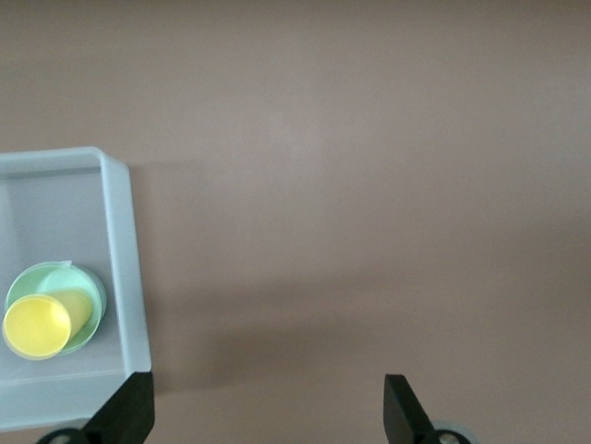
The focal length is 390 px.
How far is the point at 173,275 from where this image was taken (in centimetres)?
55.6

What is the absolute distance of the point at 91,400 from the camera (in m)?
0.481

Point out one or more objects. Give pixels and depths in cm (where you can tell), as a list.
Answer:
- cup (35, 327): 43.3 cm
- bowl (66, 281): 52.3 cm
- clear bin (122, 248)

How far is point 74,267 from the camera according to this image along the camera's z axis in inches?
20.80

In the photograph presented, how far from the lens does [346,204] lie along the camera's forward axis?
1.862ft

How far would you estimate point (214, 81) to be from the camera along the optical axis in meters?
0.542

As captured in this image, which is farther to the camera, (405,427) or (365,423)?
(365,423)

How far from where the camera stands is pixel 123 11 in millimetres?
527

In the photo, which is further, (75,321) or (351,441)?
(351,441)

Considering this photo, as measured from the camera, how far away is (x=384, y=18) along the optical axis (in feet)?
1.798

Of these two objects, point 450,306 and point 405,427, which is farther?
point 450,306

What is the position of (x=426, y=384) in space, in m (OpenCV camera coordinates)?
(0.201, 0.251, 0.592)

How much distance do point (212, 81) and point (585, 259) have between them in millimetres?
613

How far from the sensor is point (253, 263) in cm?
56.4

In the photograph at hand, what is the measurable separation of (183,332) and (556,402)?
1.930ft

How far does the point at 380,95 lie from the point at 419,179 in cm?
13.1

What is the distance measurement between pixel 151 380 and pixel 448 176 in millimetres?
517

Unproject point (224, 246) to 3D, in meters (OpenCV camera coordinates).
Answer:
(-0.102, 0.036, 0.559)
